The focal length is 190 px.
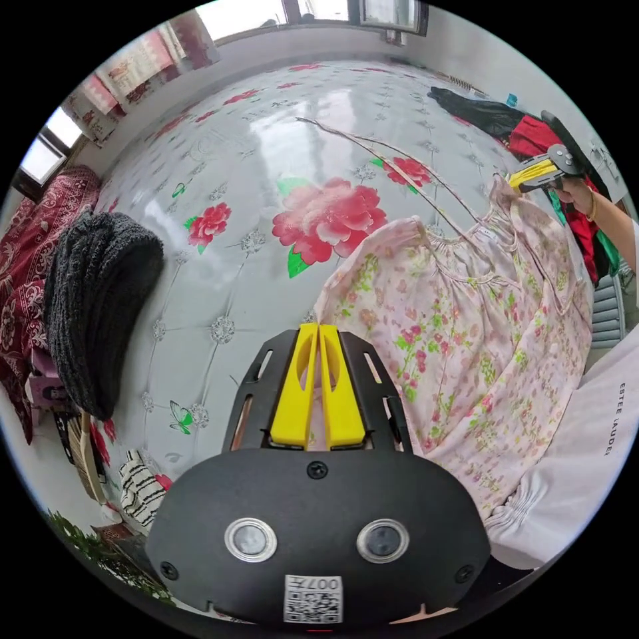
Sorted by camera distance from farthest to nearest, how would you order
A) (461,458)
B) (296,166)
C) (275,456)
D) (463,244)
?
(296,166), (463,244), (461,458), (275,456)

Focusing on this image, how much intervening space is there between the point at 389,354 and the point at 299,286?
12.1 cm

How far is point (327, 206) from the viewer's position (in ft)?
0.722

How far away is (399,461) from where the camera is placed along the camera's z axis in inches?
1.84

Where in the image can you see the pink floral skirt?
(466, 333)

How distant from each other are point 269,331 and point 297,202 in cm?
18.0

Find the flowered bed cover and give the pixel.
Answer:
(299, 133)

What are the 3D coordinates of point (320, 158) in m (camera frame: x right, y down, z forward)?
(-0.001, -0.276, 0.239)

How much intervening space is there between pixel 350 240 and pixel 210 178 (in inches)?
12.42

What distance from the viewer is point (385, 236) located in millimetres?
174

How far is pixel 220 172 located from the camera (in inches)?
10.18

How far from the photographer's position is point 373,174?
22.6 cm

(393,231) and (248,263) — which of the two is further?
(248,263)

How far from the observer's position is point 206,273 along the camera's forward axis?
0.223 m

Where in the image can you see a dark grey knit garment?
(100,299)

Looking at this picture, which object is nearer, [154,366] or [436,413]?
[436,413]

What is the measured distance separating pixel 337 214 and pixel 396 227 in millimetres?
83

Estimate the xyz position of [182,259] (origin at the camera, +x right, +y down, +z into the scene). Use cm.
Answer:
(-21.3, -10.1, 23.2)

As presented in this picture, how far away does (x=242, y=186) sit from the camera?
0.804 ft

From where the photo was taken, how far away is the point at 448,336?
18.6cm
